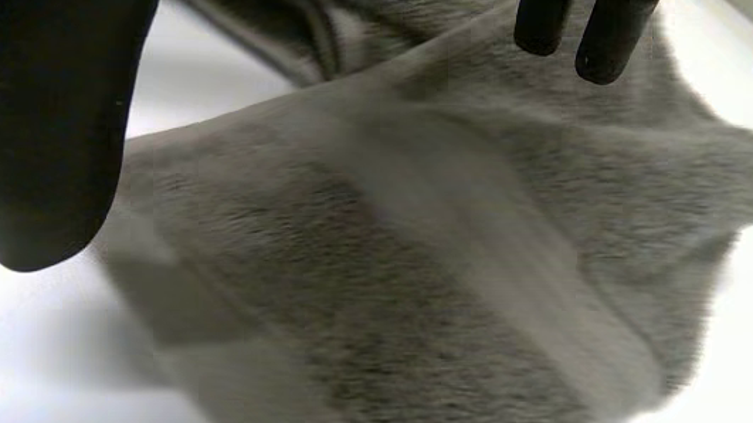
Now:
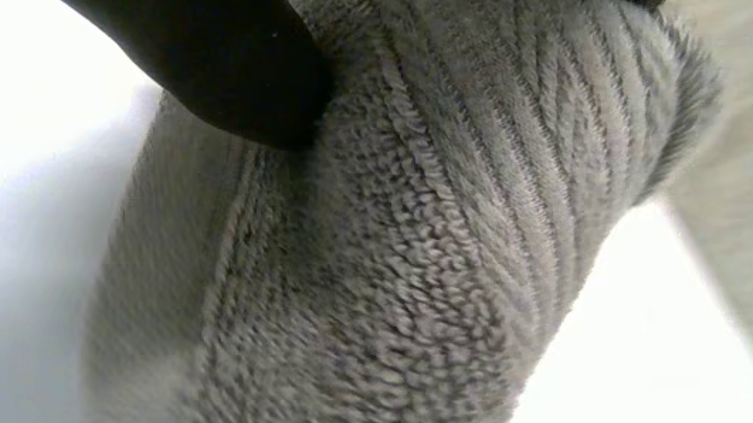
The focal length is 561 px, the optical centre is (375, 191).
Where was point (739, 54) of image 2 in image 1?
out of view
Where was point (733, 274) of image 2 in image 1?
out of view
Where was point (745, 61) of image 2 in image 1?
out of view
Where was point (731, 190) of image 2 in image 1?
out of view
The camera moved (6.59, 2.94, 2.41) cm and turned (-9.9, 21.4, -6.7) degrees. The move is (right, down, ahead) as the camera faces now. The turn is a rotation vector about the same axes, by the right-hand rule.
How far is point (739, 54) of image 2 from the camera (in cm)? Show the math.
In image 1: out of view, so can't triangulate
Depth: about 65.0 cm
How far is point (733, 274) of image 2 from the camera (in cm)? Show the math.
In image 1: out of view, so can't triangulate
Depth: about 63.4 cm
